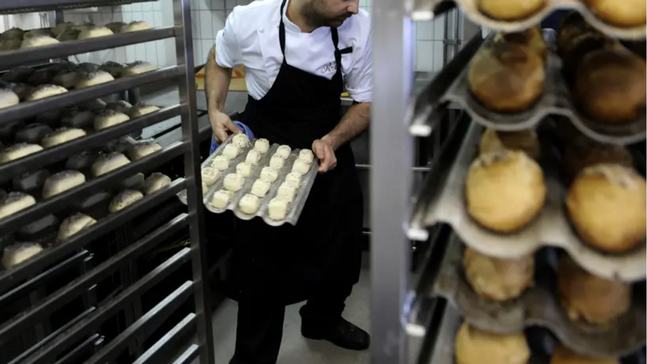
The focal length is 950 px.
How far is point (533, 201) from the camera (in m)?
1.97
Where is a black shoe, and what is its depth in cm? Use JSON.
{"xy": [337, 334], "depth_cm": 373.4}
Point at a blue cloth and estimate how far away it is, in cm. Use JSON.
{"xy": [238, 126], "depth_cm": 345.2}
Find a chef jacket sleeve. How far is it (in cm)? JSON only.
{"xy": [361, 72], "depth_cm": 346.9}
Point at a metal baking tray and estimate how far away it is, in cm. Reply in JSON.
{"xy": [250, 180], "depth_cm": 319.6}
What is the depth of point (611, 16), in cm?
190.6
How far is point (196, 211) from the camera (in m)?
2.97
